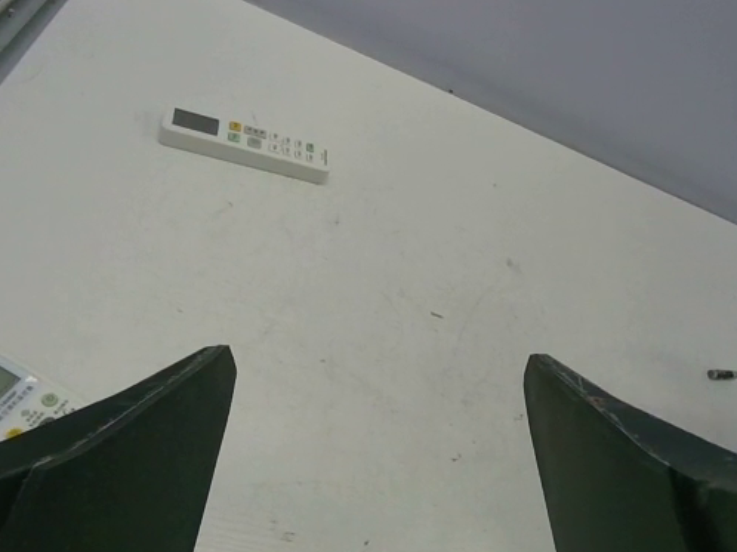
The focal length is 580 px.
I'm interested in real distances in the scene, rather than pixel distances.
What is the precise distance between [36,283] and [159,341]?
8.7cm

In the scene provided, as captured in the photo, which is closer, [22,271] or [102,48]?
[22,271]

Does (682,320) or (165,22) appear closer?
(165,22)

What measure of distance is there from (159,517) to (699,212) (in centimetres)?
91.3

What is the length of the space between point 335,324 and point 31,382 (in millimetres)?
212

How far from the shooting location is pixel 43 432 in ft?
0.306

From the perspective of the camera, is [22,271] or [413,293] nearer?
[22,271]

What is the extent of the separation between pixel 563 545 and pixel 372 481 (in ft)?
1.009

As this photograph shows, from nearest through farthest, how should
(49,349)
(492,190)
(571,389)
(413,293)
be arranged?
(571,389)
(49,349)
(413,293)
(492,190)

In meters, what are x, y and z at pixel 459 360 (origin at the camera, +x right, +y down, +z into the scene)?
(0.079, 0.073, 0.498)

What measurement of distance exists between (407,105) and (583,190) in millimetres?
254

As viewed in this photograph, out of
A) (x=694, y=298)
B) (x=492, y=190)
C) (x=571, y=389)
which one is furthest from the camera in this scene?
(x=694, y=298)

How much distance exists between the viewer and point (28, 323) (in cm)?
37.7

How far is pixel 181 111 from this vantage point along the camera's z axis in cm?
51.3

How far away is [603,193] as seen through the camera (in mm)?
755

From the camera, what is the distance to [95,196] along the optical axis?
0.449 m

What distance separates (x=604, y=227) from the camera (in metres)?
0.710

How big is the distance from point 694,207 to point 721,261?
3.96 inches

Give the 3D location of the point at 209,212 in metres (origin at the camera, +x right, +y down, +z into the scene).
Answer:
(-0.129, -0.052, 0.484)

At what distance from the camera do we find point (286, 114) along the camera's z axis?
1.939 ft

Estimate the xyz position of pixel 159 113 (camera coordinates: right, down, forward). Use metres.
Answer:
(-0.183, -0.143, 0.524)

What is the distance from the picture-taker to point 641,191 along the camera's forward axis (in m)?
0.801

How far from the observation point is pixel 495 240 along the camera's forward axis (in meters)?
0.610
